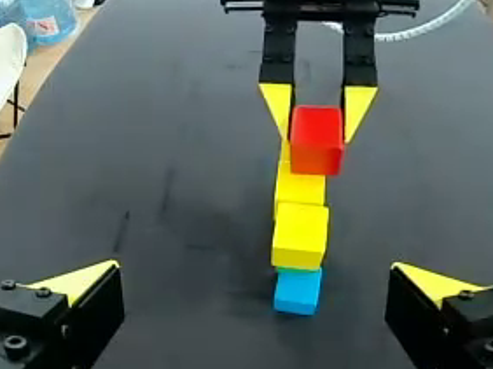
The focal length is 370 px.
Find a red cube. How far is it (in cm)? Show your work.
Position in the image: (315, 125)
Edge pixels: (317, 107), (317, 174)
Apparent size = 174 - 107 = 67 px
Physical size ≈ 4.0 cm
Distance = focal length × physical size / apparent size = 370 × 4.0 / 67 = 22.1 cm
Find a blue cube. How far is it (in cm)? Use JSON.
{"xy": [299, 287], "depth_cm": 23.9}
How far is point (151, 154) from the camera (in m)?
0.359
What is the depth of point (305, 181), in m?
0.231
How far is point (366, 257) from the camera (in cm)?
28.3
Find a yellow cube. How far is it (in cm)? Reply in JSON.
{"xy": [299, 240], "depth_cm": 20.4}
